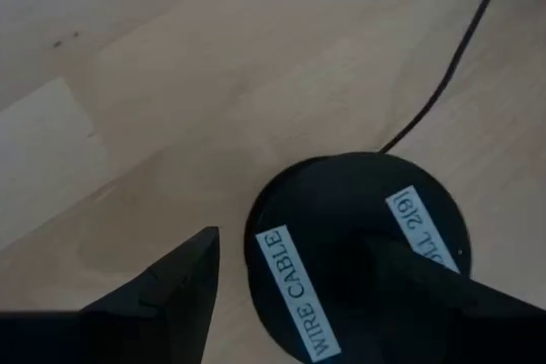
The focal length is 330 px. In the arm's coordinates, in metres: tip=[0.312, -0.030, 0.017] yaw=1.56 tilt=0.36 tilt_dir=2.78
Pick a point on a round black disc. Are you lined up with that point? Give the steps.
Round black disc: at (357, 254)
Where the gripper would land: (284, 242)
Gap right in the picture ≈ 0.018 m
Gap up in the picture ≈ -0.001 m
Picture right, in the arm's axes = (cos(yaw), sin(yaw)) = (cos(1.56), sin(1.56)) = (0.011, 1.000)
Picture up, in the arm's axes = (-sin(yaw), cos(yaw)) = (-1.000, 0.011)
Move = gap right × picture right + gap up × picture up = 0.018 × (0.011, 1.000) + (-0.001) × (-1.000, 0.011) = (0.001, 0.018) m
Goal = tip + move = (0.312, -0.030) + (0.001, 0.018) = (0.313, -0.012) m
Length of the move = √(0.001² + 0.018²) = 0.018 m
Lined up (within 0.02 m)? 0.018 < 0.02, so yes
